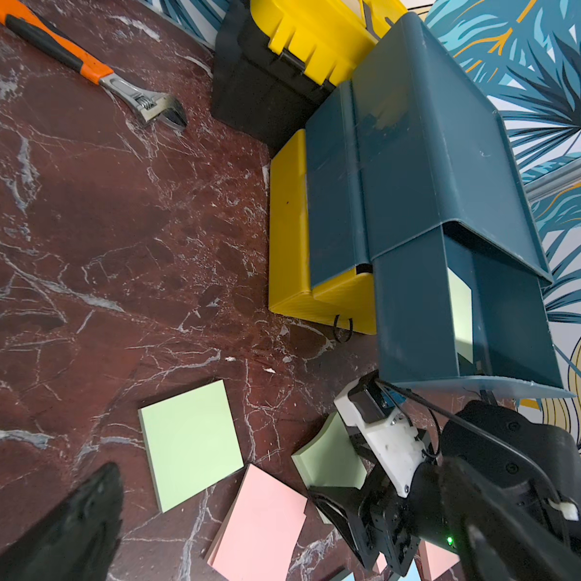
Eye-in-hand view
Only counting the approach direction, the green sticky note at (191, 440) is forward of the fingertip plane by 13.7 centimetres.
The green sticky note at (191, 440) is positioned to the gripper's left.
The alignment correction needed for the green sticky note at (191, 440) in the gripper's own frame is 7.9 centimetres left and 15.2 centimetres down.
